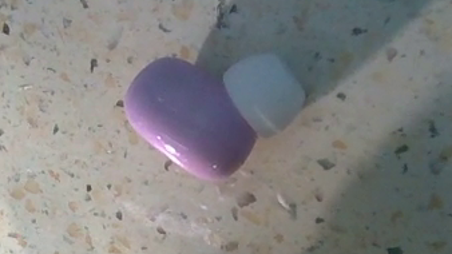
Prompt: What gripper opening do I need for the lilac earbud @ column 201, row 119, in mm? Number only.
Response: 21

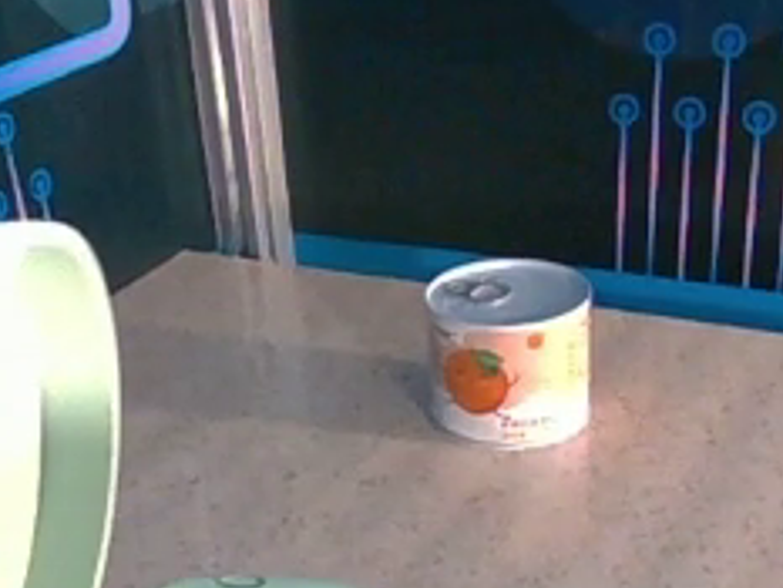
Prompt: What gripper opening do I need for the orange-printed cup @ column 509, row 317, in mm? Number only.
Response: 70

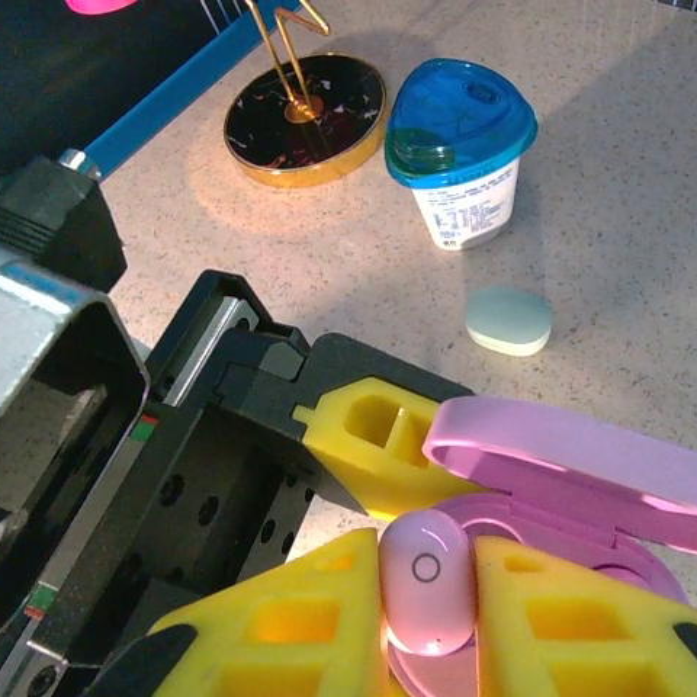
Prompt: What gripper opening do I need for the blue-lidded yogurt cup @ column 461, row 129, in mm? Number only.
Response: 90

